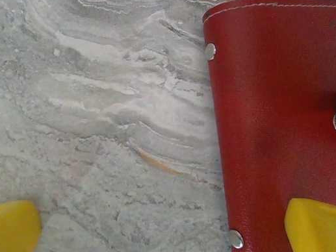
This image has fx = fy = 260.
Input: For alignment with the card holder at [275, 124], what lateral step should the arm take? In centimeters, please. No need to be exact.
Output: right by 4
